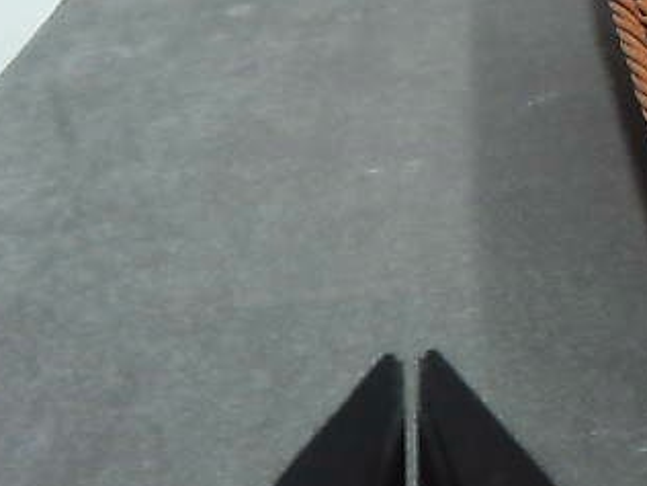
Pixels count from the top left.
Input: From this vantage point, how far off is the point at (25,281)?
A: 370 mm B: 231 mm
Output: A: 370 mm
Input: For this image, is the camera closer to the point at (328,368) or not, when compared with the point at (570,464)?
A: Yes B: No
Output: B: No
Input: Could you work out the distance between the point at (605,177) and the point at (25,281)?
A: 819 mm B: 222 mm C: 427 mm D: 116 mm
Output: B: 222 mm
Input: Please tell me the depth of the point at (605,177) as seen from the camera.
A: 335 mm B: 770 mm C: 508 mm
Output: A: 335 mm
Input: What's the camera depth reading for the point at (504,122)?
A: 179 mm B: 380 mm
Output: B: 380 mm
